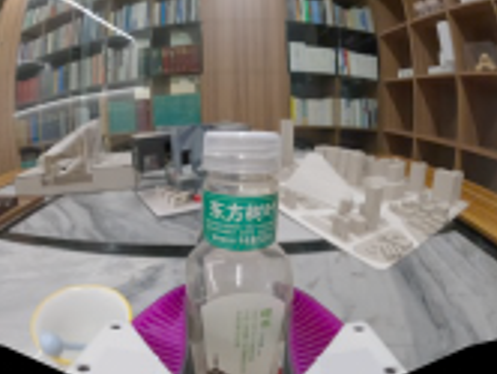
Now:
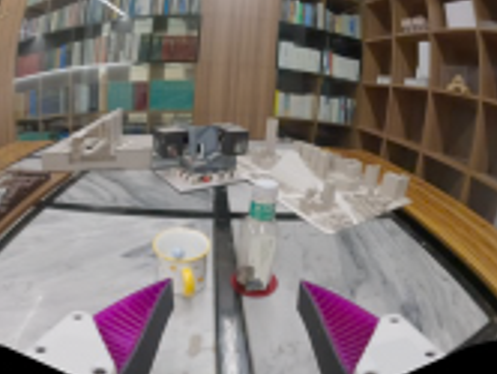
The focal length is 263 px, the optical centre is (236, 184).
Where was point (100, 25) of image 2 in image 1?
[96, 43]
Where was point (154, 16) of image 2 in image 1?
[151, 28]
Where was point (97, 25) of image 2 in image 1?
[93, 43]
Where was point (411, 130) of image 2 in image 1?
[441, 125]
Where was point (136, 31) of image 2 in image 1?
[134, 46]
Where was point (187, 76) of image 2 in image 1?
[195, 90]
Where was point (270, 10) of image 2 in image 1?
[275, 10]
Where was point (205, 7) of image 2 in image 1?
[204, 14]
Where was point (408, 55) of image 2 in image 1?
[427, 41]
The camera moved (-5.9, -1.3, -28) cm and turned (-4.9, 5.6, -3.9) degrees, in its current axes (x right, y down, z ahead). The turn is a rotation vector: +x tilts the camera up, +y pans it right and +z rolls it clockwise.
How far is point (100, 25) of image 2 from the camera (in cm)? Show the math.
Same point in image 1: (96, 43)
Lens distortion: too large to triangulate
Depth ≈ 201.6 cm
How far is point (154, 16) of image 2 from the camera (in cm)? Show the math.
Same point in image 1: (151, 28)
Lens distortion: too large to triangulate
Depth ≈ 206.7 cm
